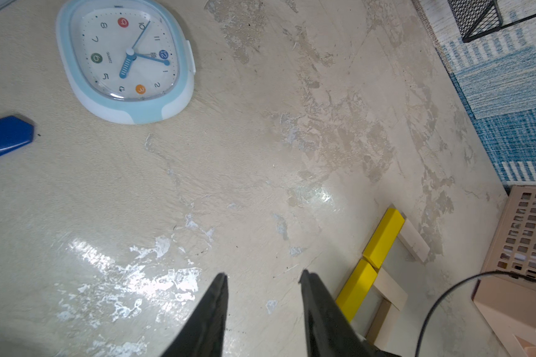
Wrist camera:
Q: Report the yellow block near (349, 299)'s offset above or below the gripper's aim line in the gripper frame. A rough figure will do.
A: Move the gripper 21 cm down.
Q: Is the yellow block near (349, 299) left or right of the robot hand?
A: Going by the photo, right.
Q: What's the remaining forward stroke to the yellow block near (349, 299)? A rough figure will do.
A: 13 cm along the approach axis.
